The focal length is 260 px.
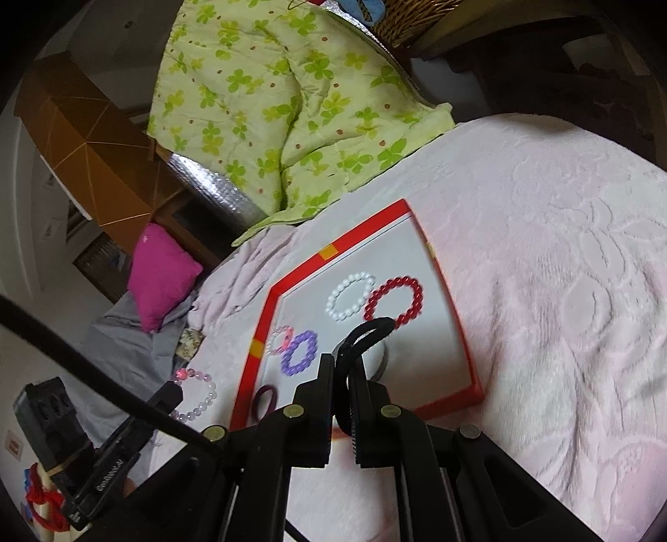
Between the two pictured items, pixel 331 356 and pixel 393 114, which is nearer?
pixel 331 356

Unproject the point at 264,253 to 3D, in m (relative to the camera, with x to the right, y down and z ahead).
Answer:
(-0.189, -0.104, 0.638)

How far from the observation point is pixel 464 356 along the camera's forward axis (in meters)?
0.167

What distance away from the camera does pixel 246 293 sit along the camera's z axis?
65.4 cm

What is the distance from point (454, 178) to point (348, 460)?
38.5cm

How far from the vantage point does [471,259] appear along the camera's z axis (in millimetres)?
226

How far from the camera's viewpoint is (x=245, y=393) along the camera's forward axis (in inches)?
11.70

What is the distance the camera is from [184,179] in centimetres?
95.4

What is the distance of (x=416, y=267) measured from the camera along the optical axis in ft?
0.854

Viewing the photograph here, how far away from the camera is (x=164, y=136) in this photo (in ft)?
2.490

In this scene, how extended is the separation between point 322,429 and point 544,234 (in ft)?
0.794

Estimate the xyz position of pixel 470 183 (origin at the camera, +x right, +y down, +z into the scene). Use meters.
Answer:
(0.182, -0.152, 0.296)

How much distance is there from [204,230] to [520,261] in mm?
1176

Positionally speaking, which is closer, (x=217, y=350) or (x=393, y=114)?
(x=217, y=350)

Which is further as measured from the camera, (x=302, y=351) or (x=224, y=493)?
(x=302, y=351)

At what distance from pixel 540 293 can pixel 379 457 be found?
0.578 feet

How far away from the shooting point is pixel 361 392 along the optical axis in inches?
3.53

